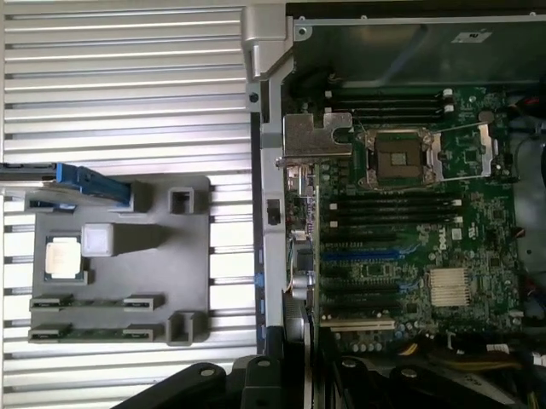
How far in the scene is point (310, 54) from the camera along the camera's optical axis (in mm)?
336

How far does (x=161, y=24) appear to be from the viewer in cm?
44.4

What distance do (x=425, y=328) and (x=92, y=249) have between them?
0.38 metres

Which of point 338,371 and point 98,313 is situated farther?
point 98,313

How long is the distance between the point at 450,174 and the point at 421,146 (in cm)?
5.0

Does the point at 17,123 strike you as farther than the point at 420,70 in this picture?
Yes

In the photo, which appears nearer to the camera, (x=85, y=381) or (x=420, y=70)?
(x=420, y=70)

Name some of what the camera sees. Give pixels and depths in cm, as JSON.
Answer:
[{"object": "motherboard", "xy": [409, 255], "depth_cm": 40.8}]

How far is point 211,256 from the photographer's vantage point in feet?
1.40

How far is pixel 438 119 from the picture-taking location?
0.41m

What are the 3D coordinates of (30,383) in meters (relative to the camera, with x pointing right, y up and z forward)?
(-0.303, -0.219, 0.417)

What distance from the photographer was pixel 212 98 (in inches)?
17.24

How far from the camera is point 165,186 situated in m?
0.43

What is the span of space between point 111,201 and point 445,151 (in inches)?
15.88

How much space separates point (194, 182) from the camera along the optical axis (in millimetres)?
428

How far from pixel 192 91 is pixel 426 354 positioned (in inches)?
16.48

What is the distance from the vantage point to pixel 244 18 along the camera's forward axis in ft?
0.89

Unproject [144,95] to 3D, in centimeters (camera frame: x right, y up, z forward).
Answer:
(-16.8, 14.8, 43.8)
